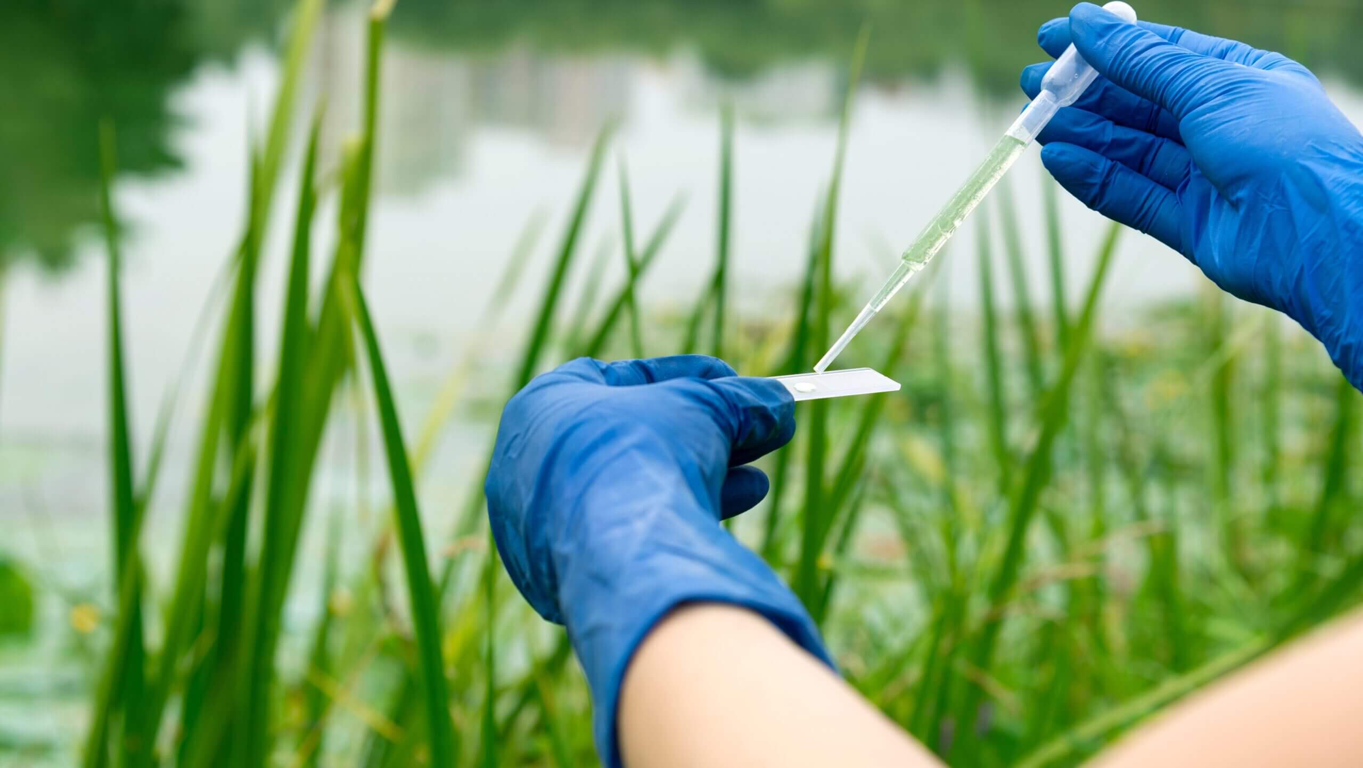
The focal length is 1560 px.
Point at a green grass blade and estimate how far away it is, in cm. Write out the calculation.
Location: (822, 340)
Edges: (806, 602), (863, 26)
Span in pixels = √((863 - 806)² + (602 - 26)²) = 579 px
Physical span ≈ 40.0 cm
Depth = focal length × physical span / span in pixels = 1560 × 40.0 / 579 = 107.8 cm
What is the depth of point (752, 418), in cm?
91.4
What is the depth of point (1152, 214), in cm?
108.4
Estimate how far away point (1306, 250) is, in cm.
96.5
